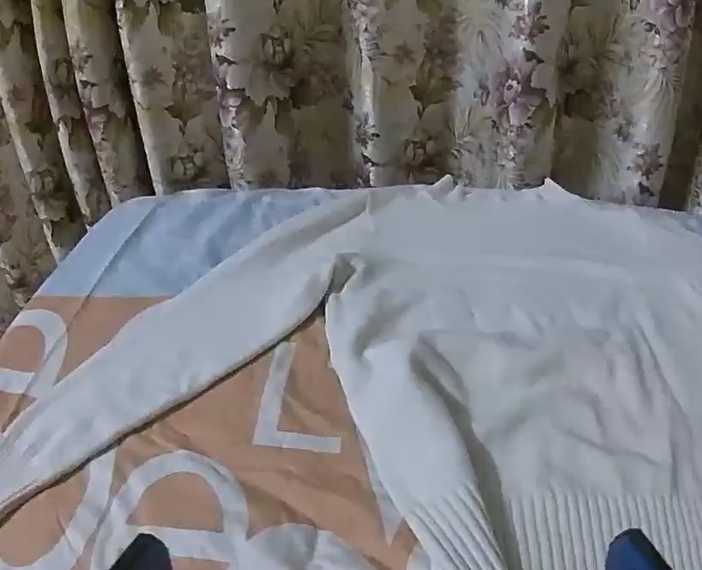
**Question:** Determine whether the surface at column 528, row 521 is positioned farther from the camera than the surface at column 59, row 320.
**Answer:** no

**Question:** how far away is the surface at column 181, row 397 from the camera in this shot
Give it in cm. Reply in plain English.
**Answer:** 39.4 centimetres, roughly.

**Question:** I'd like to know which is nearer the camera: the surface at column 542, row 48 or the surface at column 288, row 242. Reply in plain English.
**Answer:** The closer one is the surface at column 288, row 242.

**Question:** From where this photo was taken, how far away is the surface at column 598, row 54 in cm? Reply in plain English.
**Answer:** Its depth is about 74.1 centimetres.

